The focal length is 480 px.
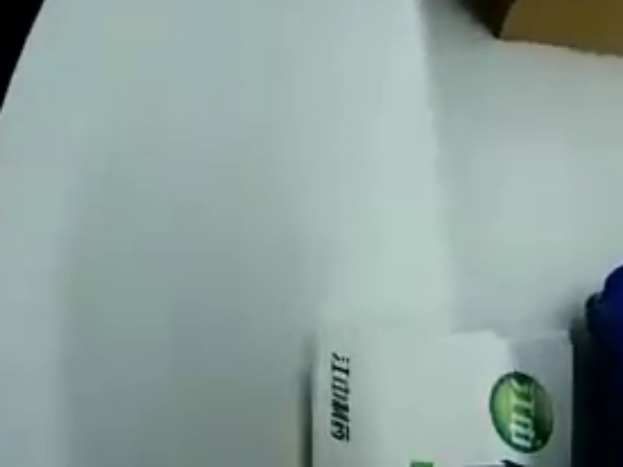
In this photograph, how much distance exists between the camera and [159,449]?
0.138 metres

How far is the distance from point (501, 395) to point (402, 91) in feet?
0.352

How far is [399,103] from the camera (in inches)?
6.24

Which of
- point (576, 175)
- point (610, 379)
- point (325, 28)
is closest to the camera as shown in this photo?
point (610, 379)

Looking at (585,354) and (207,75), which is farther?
(207,75)

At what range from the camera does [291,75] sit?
169mm

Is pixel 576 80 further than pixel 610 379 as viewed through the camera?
Yes

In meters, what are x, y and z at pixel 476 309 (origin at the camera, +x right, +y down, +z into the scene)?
(0.049, 0.022, 0.133)

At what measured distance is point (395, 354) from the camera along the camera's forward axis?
106mm

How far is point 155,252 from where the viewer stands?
0.157m

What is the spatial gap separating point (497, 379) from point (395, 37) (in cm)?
12.9

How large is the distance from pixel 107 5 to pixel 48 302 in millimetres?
144

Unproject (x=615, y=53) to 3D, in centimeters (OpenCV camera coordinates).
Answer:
(11.2, -7.7, 15.1)

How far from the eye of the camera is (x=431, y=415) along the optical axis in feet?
0.329

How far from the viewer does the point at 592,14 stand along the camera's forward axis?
136mm

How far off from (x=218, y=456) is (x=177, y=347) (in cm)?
3.6

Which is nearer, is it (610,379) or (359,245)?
(610,379)

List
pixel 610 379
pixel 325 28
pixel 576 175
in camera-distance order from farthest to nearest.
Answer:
pixel 325 28
pixel 576 175
pixel 610 379

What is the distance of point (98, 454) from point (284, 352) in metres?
0.078

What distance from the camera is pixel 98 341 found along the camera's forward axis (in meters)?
0.152

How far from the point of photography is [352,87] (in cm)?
16.3

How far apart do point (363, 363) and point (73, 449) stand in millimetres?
115

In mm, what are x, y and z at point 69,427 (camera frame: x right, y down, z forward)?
(-91, 63, 145)
